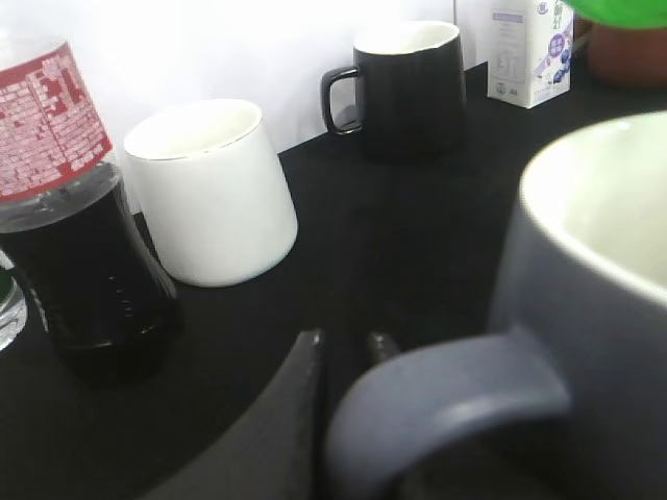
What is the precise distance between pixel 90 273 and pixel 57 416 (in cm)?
7.4

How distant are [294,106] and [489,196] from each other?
0.191 meters

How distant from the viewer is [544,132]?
0.397m

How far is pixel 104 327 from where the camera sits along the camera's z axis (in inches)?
8.91

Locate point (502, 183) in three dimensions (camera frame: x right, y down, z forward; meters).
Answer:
(0.113, -0.033, 0.344)

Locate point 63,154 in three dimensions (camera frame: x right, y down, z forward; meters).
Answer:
(-0.099, -0.029, 0.189)

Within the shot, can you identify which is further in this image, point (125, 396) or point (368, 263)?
point (368, 263)

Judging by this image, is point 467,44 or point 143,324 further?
point 467,44

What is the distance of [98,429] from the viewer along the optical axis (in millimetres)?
226

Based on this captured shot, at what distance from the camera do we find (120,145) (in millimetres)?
366

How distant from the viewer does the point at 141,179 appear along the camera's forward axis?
27.4 centimetres

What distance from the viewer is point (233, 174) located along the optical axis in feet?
0.897

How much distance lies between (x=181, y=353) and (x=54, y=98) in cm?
13.2

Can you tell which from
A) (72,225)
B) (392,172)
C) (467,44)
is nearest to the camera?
(72,225)

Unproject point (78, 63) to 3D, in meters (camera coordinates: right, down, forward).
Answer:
(-0.163, -0.109, 0.331)

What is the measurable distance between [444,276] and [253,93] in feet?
0.755

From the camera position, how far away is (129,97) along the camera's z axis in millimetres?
358

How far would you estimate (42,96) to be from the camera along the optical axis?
0.587ft

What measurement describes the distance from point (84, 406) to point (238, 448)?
0.207 m

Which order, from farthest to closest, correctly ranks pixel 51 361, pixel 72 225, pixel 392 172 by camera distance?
pixel 392 172 > pixel 51 361 > pixel 72 225

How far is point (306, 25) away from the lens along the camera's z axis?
0.420 metres

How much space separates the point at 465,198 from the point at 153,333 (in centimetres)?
20.7
